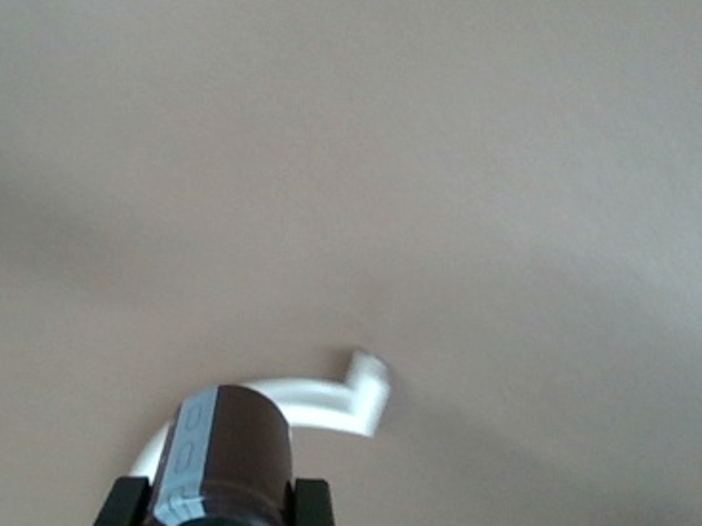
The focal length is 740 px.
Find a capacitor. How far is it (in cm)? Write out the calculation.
Location: (222, 481)
Opposite edges: (147, 505), (289, 505)
Size in pixels = 289 − 147 = 142 px
Real size ≈ 2.6 cm
Depth = focal length × real size ÷ size in pixels = 740 × 2.6 ÷ 142 = 13.5 cm
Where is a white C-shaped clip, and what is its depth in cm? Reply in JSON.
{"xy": [308, 412], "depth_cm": 29.9}
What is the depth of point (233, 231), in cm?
30.8
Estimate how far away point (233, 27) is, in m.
0.291
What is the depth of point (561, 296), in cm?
30.7
